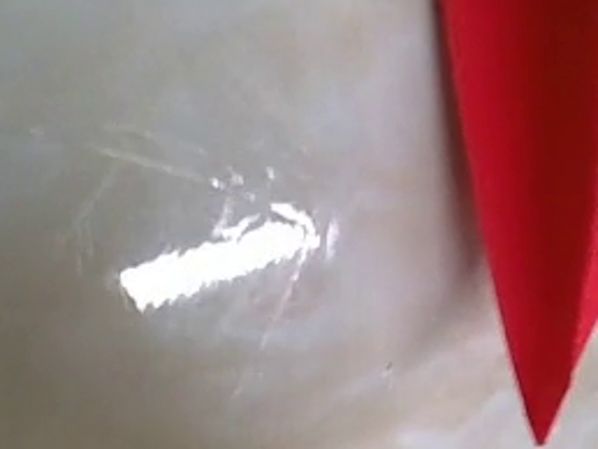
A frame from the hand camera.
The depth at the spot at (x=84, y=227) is 84 mm.
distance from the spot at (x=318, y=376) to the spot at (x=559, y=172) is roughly 35 mm
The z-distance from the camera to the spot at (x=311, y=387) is 104 mm.
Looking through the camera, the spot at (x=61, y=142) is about 81 mm away.
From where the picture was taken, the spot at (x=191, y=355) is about 94 mm away.
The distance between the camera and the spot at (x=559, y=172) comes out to 95 mm.
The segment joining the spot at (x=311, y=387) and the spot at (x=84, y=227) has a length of 34 mm.
